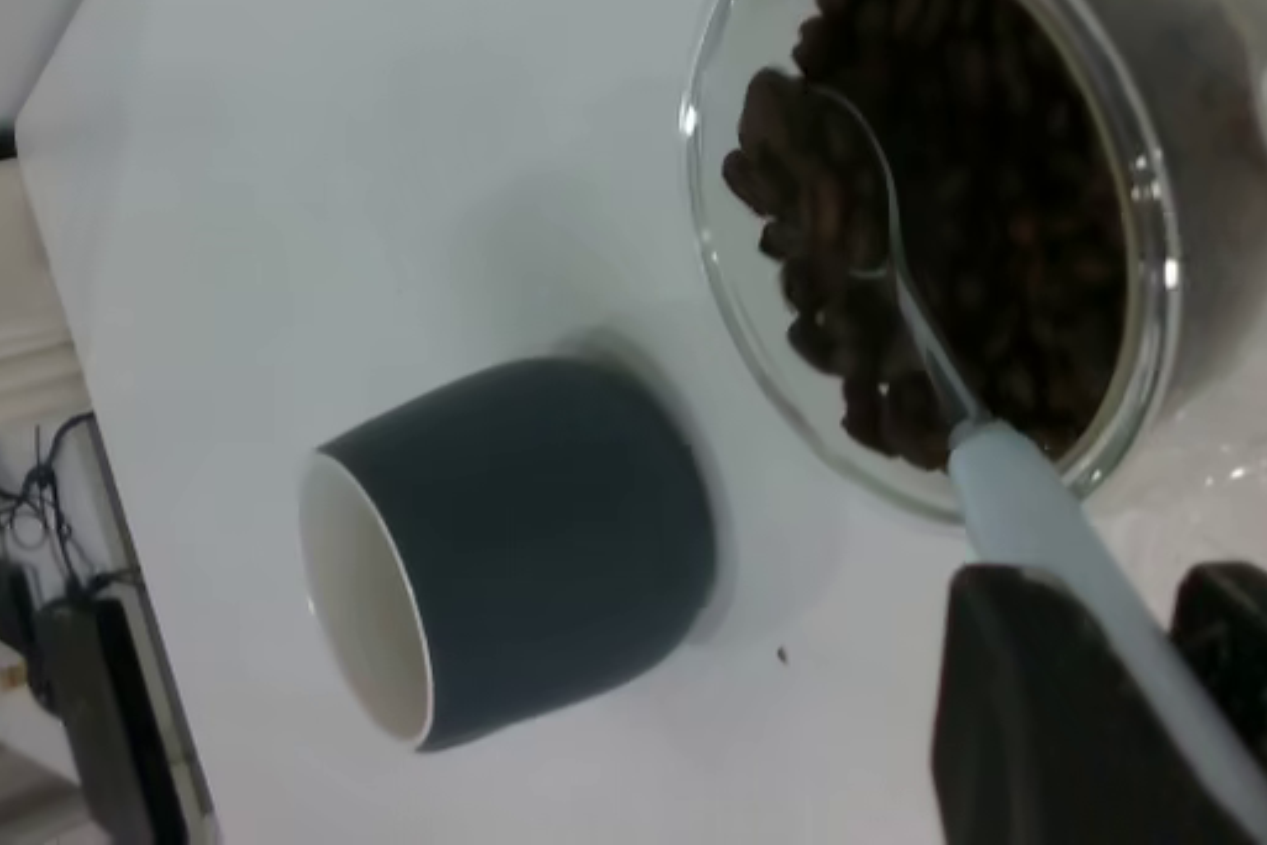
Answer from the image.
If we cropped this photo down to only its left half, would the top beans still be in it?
no

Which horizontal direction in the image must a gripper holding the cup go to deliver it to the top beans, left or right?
right

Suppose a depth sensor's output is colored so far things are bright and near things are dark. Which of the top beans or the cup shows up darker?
the top beans

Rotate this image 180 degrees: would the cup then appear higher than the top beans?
yes

